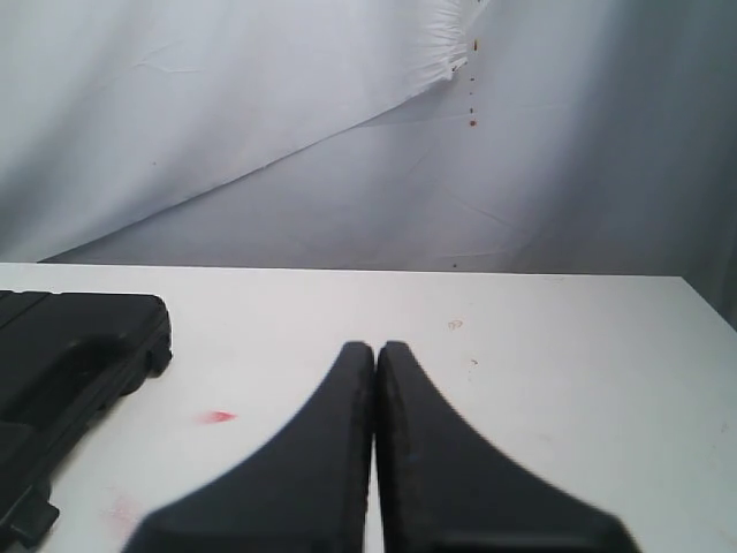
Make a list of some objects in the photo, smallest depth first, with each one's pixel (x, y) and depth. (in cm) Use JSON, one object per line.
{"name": "black plastic case", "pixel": [65, 358], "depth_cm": 45.4}
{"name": "white plastic sheet", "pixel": [114, 114], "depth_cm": 93.1}

